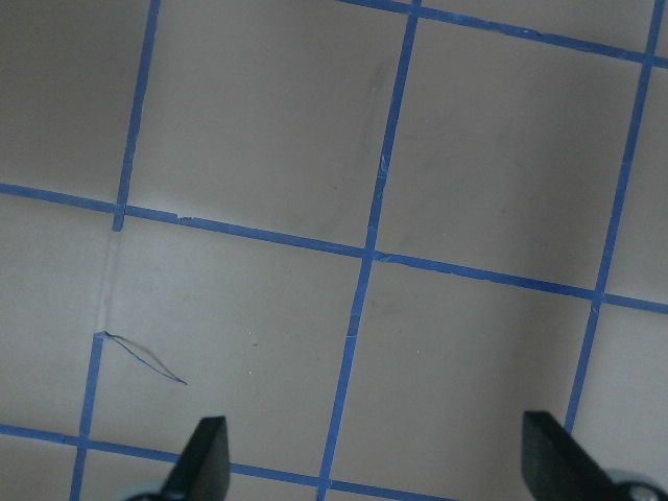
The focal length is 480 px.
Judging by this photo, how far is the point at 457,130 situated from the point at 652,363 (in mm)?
314

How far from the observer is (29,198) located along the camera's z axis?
465mm

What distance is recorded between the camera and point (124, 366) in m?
0.481

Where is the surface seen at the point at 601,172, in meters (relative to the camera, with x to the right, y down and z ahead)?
(0.263, -0.079, 0.477)

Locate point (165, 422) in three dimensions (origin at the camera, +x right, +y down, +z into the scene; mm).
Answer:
(-171, 171, 487)

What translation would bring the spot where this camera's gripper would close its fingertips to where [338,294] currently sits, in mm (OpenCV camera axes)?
(-9, -15, 321)

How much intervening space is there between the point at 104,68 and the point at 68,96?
0.044 m

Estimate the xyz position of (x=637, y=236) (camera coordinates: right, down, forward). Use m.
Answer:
(0.303, -0.016, 0.485)

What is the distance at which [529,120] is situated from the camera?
47.1 cm

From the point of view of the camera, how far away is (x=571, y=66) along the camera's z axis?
466 mm

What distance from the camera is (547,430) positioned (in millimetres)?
131

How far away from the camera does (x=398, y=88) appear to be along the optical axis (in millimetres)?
465

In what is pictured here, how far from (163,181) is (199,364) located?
0.184m

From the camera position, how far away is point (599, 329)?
493 mm

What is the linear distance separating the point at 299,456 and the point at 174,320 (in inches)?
7.35

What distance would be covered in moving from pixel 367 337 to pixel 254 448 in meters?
0.162

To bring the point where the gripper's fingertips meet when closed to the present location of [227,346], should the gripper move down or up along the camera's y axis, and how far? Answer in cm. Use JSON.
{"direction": "down", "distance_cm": 3.6}

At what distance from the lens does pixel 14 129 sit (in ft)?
1.509

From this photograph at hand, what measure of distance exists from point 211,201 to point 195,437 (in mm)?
363

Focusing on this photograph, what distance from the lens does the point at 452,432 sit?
498mm

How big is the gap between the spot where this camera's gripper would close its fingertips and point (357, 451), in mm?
367

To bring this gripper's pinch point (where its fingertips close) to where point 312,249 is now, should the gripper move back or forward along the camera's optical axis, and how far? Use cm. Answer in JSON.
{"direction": "forward", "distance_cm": 31.6}
